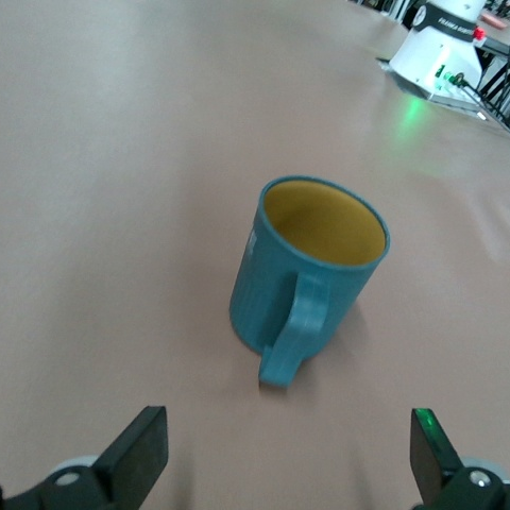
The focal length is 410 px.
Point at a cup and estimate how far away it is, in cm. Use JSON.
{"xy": [319, 239], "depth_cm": 29.0}
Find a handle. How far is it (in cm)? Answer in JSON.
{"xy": [282, 360], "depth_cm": 22.7}
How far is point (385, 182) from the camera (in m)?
0.51
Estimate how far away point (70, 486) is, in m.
0.10
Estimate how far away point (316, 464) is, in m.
0.23
